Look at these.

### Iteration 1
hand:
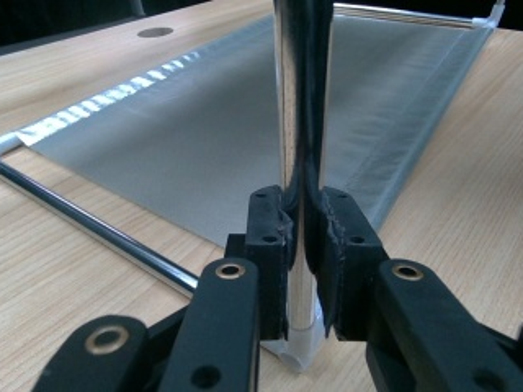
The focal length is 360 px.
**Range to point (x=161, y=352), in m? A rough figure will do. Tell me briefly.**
Roughly 0.06 m.

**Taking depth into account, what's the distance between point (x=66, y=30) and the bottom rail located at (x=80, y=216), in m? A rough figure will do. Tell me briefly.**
Straight line: 1.81 m.

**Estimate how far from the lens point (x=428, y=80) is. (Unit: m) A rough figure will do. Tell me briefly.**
About 0.32 m from the camera.

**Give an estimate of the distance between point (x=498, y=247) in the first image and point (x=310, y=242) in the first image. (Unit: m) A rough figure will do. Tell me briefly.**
Somewhere around 0.13 m.

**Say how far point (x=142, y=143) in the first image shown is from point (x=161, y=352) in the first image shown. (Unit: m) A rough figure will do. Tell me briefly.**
Roughly 0.22 m.


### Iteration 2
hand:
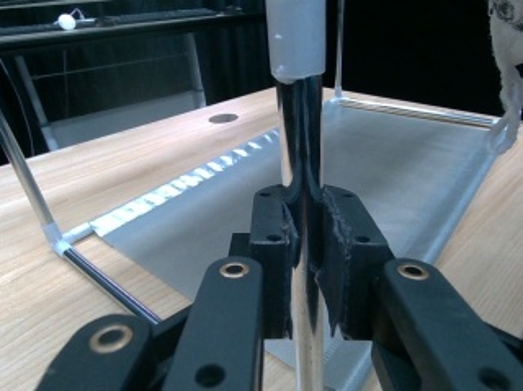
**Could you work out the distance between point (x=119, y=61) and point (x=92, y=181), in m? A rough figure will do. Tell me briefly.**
Looks like 1.53 m.

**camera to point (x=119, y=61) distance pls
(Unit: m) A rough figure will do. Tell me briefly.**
Maybe 1.73 m.

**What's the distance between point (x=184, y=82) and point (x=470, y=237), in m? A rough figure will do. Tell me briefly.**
1.80 m

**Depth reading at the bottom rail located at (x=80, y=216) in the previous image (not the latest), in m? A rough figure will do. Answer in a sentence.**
That's 0.20 m.

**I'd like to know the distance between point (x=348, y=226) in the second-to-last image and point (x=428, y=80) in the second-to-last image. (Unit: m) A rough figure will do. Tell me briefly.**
Approximately 0.30 m.

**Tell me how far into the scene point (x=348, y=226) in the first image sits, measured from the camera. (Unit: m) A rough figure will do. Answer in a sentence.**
That's 0.08 m.

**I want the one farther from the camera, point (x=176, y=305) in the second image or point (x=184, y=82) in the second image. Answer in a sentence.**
Point (x=184, y=82) in the second image is the more distant one.

